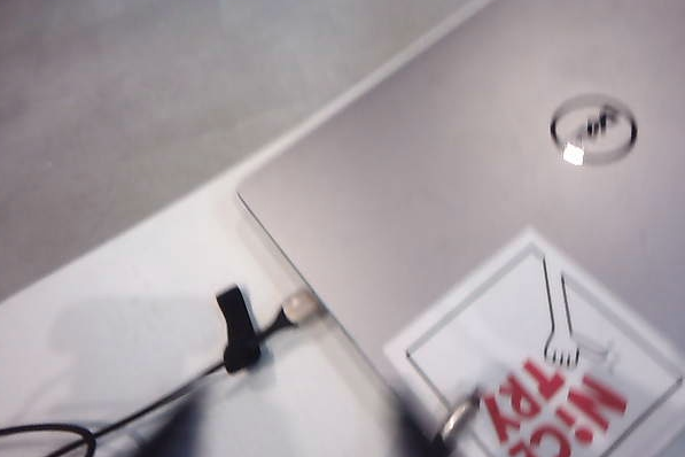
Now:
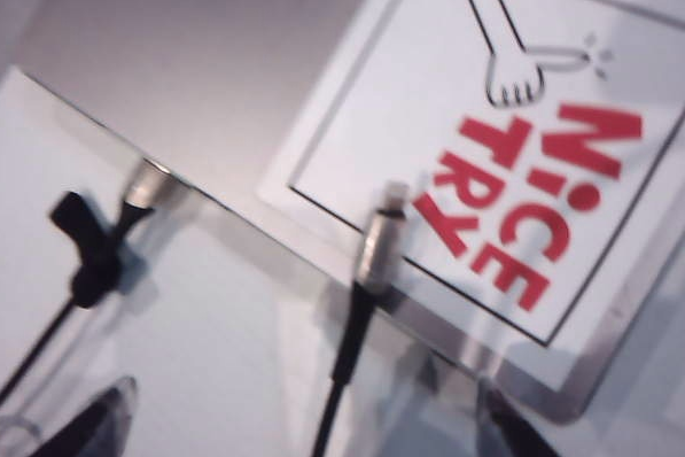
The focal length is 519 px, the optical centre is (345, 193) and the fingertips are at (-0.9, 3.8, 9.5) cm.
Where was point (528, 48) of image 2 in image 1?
[574, 335]
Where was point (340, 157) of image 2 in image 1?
[444, 349]
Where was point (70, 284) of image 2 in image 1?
[222, 352]
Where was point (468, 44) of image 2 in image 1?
[540, 317]
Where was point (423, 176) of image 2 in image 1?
[495, 384]
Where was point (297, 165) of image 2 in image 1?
[415, 343]
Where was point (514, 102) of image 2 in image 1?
[558, 362]
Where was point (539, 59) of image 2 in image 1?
[579, 344]
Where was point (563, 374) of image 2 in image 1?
out of view
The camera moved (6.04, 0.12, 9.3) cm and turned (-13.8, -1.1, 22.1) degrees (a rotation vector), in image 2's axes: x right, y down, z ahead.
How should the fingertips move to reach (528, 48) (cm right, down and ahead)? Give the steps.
In image 1: (574, 335)
Lens distortion: small
With the camera's turn undone = (574, 335) rotated by (13.8, 1.1, -22.1) degrees = (595, 114)
Shift in x = 595 - 528 = 67 px
Pixels from centre = 595 - 345 = 250 px
Depth = (focal length · move right - pixels from centre · move ahead) / shift = (519 · 6.04 - 250 · 9.3) / 67 = (3134.76 - 2325) / 67 = 809.76 / 67 = 12.1 cm
Right of the camera = (x - centre x) · depth / focal length = (528 - 345) · 12.1 / 519 = 4.3 cm
Down from the camera = (y - centre y) · depth / focal length = (48 - 193) · 12.1 / 519 = -3.4 cm
Offset = (right, down, depth) - fingertips = (4.3, -3.4, 12.1) - (-0.9, 3.8, 9.5) = (5.2, -7.2, 2.6) cm
Between the fingers? no
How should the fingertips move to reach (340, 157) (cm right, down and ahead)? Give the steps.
In image 1: (444, 349)
Lens distortion: small
With the camera's turn undone = (444, 349) rotated by (13.8, 1.1, -22.1) degrees = (477, 174)
Shift in x = 477 - 340 = 137 px
Pixels from centre = 477 - 345 = 132 px
Depth = (focal length · move right - pixels from centre · move ahead) / shift = (519 · 6.04 - 132 · 9.3) / 137 = (3134.76 - 1227.6) / 137 = 1907.16 / 137 = 13.9 cm
Right of the camera = (x - centre x) · depth / focal length = (340 - 345) · 13.9 / 519 = -0.1 cm
Down from the camera = (y - centre y) · depth / focal length = (157 - 193) · 13.9 / 519 = -1.0 cm
Offset = (right, down, depth) - fingertips = (-0.1, -1.0, 13.9) - (-0.9, 3.8, 9.5) = (0.8, -4.8, 4.4) cm
Between the fingers? no
